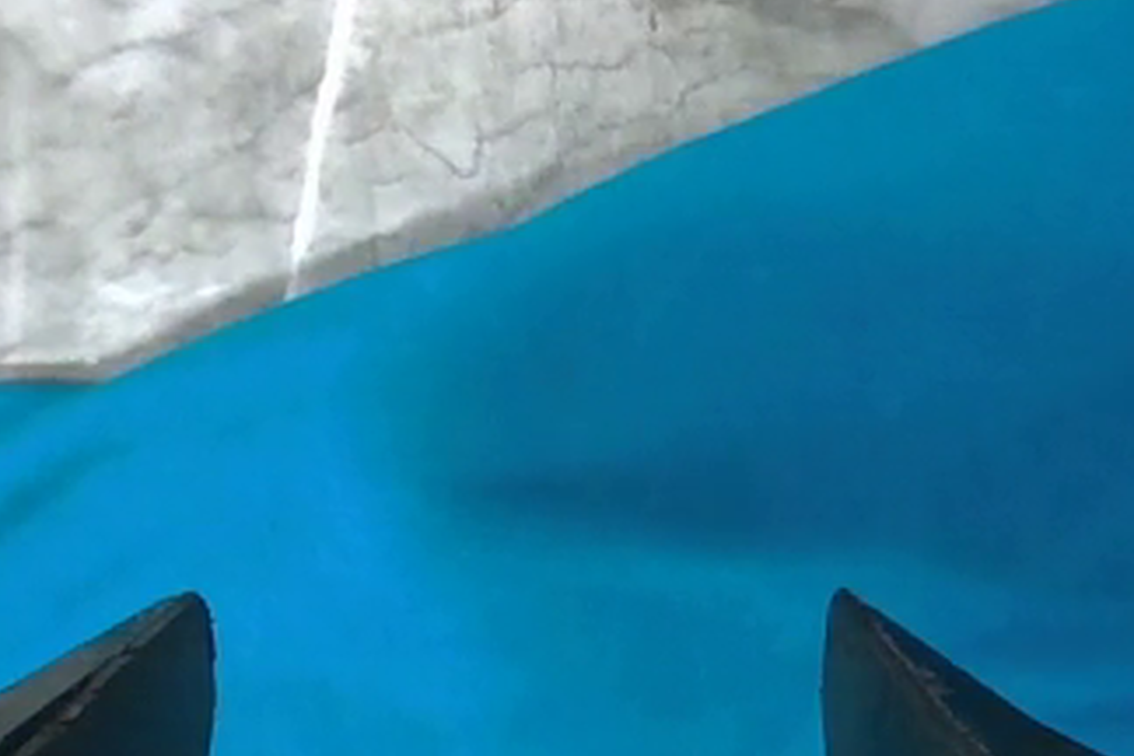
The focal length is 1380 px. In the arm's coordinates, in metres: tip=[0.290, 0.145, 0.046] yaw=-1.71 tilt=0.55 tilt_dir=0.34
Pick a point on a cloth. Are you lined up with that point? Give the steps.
Cloth: at (1086, 337)
Spot straight below the gripper: (592, 507)
Gap right in the picture ≈ 0.057 m
Gap up in the picture ≈ 0.027 m
Picture right, in the arm's axes = (cos(yaw), sin(yaw)) = (cos(-1.71), sin(-1.71)) = (-0.139, -0.990)
Picture up, in the arm's axes = (-sin(yaw), cos(yaw)) = (0.990, -0.139)
Move = gap right × picture right + gap up × picture up = 0.057 × (-0.139, -0.990) + 0.027 × (0.990, -0.139) = (0.019, -0.060) m
New position = tip + move = (0.290, 0.145) + (0.019, -0.060) = (0.309, 0.085) m
Distance to move = √(0.019² + (-0.060)²) = 0.063 m
Lined up (within 0.02 m)? 0.063 ≥ 0.02, so no
